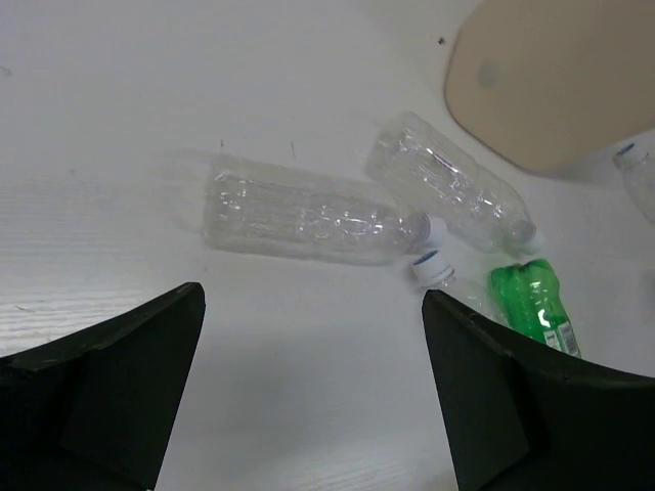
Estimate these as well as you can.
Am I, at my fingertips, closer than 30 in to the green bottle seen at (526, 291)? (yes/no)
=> yes
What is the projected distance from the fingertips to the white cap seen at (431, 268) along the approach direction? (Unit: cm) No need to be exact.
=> 13
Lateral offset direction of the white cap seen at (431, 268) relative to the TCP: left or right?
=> right
